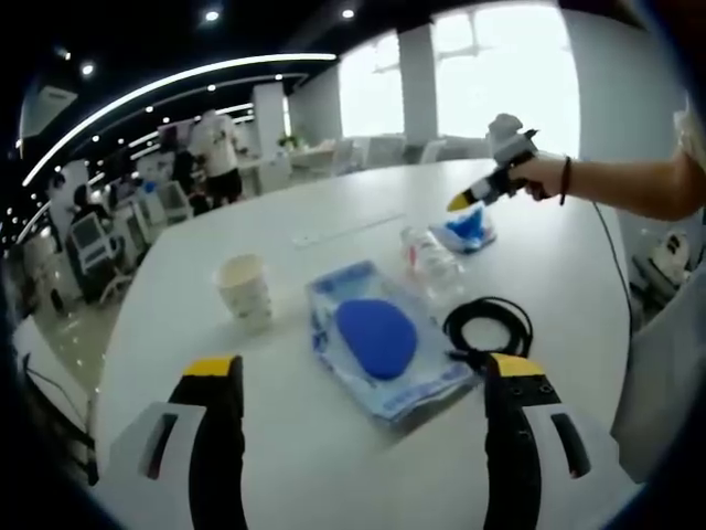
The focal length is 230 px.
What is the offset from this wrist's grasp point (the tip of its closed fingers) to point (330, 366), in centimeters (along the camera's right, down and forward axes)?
(-2.9, 5.6, 9.0)

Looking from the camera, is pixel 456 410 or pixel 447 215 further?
pixel 447 215

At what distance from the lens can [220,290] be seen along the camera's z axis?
229 millimetres

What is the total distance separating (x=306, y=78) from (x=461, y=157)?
14.845 ft

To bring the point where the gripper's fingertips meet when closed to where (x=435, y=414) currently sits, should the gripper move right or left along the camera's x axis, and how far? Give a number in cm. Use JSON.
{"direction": "right", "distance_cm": 6.7}

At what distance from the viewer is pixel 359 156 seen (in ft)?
7.938

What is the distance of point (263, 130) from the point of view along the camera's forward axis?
4452mm

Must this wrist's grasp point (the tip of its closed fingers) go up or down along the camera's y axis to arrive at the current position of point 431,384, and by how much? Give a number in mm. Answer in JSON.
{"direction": "down", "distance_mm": 61}

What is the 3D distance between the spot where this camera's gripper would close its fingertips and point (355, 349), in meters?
0.111

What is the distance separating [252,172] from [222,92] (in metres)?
3.329

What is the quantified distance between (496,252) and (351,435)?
39.0 cm

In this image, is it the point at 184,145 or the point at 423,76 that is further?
the point at 423,76

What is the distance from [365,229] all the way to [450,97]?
2.645 meters

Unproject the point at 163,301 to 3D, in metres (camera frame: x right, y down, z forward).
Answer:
(-0.374, 0.082, 0.318)

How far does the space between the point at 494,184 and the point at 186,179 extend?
267.9 centimetres

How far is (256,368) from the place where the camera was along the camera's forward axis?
219mm

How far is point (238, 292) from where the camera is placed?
0.228 m

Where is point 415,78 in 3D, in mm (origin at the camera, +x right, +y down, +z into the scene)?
(692, -2341, 2339)

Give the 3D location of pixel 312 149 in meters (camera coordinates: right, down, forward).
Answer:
(-0.706, -1.556, 3.044)

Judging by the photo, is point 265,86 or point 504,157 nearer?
point 504,157

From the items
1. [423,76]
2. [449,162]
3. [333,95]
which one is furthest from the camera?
[333,95]

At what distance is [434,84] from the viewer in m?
2.186

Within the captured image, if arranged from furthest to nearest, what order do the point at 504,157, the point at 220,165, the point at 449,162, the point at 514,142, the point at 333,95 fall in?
the point at 333,95, the point at 220,165, the point at 449,162, the point at 504,157, the point at 514,142

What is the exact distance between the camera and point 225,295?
0.756ft

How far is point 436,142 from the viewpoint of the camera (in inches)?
52.65

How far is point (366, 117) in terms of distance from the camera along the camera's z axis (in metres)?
3.493

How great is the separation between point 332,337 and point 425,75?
3197mm
